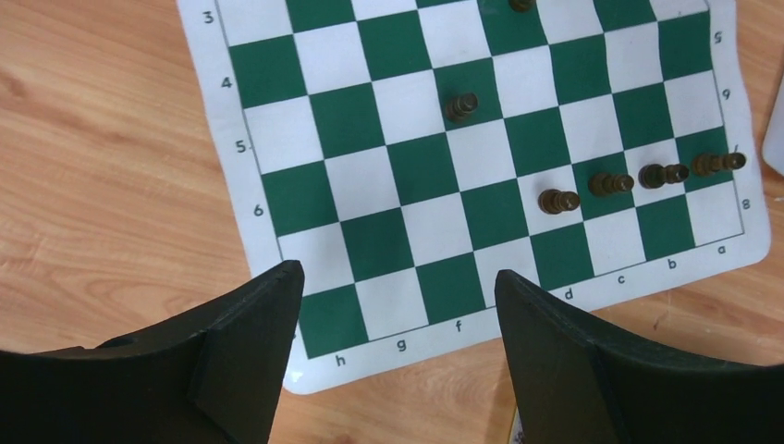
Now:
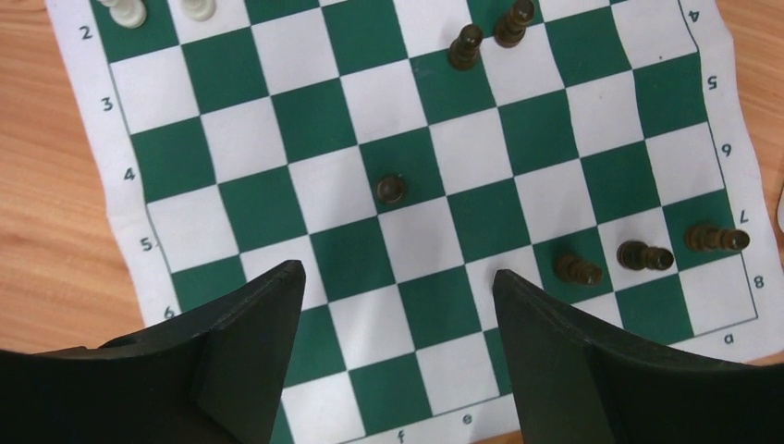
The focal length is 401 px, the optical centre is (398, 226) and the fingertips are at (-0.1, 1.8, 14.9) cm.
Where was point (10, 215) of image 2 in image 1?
[113, 115]
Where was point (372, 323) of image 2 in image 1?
[436, 224]
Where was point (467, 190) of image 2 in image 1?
[520, 114]
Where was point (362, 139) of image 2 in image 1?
[436, 64]
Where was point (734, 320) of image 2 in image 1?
[726, 235]
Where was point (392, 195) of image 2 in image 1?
[470, 107]
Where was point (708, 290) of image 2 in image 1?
[708, 209]
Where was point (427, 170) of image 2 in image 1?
[489, 95]
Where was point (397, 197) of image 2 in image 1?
[472, 109]
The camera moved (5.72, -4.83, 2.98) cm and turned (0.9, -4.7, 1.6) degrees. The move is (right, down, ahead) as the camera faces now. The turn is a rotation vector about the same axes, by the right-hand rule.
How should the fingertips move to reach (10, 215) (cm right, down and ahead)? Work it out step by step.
Same point in image 1: (113, 115)
Lens distortion: small
Corrected for the turn = (113, 115) rotated by (-0.9, 4.7, -1.6) degrees = (158, 134)
Disparity in x = 158 - 10 = 148 px
Pixels from centre = 158 - 398 = -240 px
Depth = (focal length × move right - pixels from centre × move ahead) / disparity = (401 × 5.72 - (-240) × 2.98) / 148 = (2293.72 - (-715.2)) / 148 = 3008.92 / 148 = 20.3 cm
Right of the camera ≈ -20.0 cm
Down from the camera ≈ -0.5 cm
Offset = (right, down, depth) - fingertips = (-20.0, -0.5, 20.3) - (-0.1, 1.8, 14.9) = (-19.9, -2.3, 5.4) cm
Is that point where the fingertips would close? no
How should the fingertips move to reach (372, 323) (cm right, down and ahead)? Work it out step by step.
Same point in image 1: (436, 224)
Lens distortion: small
Corrected for the turn = (436, 224) rotated by (-0.9, 4.7, -1.6) degrees = (470, 229)
Disparity in x = 470 - 372 = 98 px
Pixels from centre = 470 - 398 = 72 px
Depth = (focal length × move right - pixels from centre × move ahead) / disparity = (401 × 5.72 - 72 × 2.98) / 98 = (2293.72 - 214.56) / 98 = 2079.16 / 98 = 21.2 cm
Right of the camera = (x - centre x) × depth / focal length = (372 - 398) × 21.2 / 401 = -1.4 cm
Down from the camera = (y - centre y) × depth / focal length = (323 - 226) × 21.2 / 401 = 5.1 cm
Offset = (right, down, depth) - fingertips = (-1.4, 5.1, 21.2) - (-0.1, 1.8, 14.9) = (-1.3, 3.3, 6.3) cm
Is that point where the fingertips would close? no
